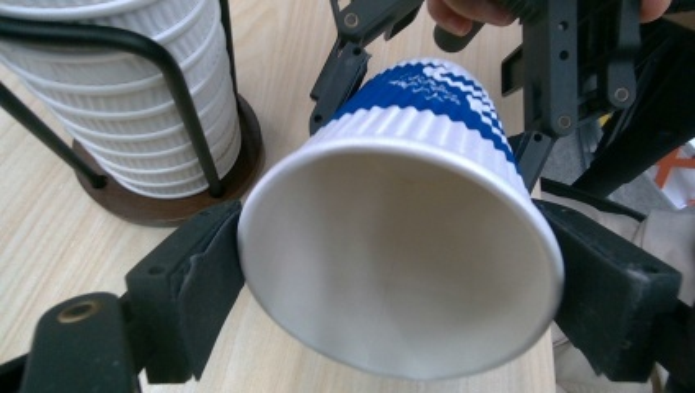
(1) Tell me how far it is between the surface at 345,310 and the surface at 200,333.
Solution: It comes to 1.6 inches.
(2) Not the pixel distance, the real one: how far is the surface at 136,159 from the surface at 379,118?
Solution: Close to 5.5 inches.
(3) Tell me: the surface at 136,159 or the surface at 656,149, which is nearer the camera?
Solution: That would be the surface at 136,159.
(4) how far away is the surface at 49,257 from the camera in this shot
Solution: 7.4 inches.
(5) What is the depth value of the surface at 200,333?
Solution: 2.8 inches, roughly.
